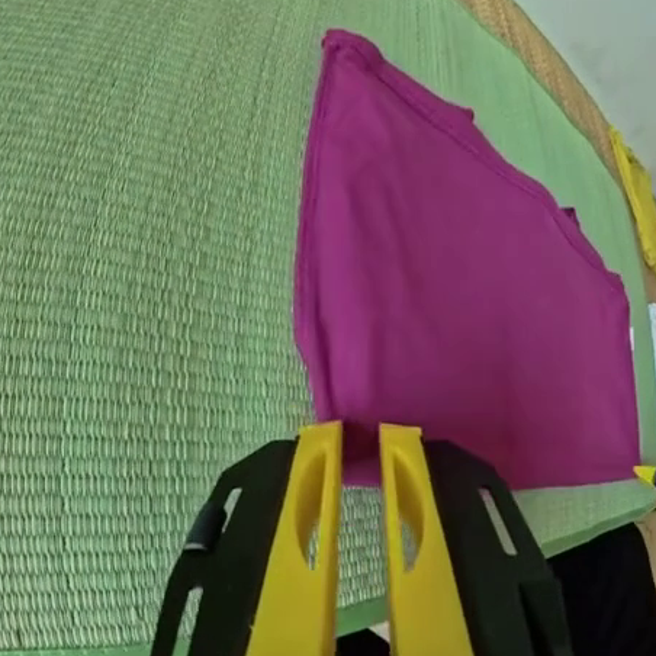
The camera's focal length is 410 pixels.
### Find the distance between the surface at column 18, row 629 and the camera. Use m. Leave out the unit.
0.105

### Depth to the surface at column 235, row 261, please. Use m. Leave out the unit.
0.217

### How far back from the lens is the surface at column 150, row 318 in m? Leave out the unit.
0.182

